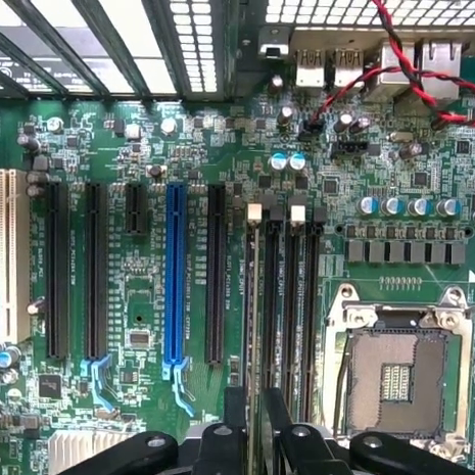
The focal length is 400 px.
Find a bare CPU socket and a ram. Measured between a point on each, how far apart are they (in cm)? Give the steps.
Bare CPU socket: at (396, 373), depth: about 20.9 cm
Ram: at (250, 306), depth: about 20.8 cm
Gap in the image plane: about 8.4 cm
Depth gap = 20.9 - 20.8 = 0.1 cm
Straight-line distance = sqrt(gap in the image plane^2 + depth gap^2) = sqrt(8.4^2 + 0.1^2) = 8.4 cm
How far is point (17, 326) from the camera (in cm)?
19.8
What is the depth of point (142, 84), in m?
0.185
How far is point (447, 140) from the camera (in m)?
0.203
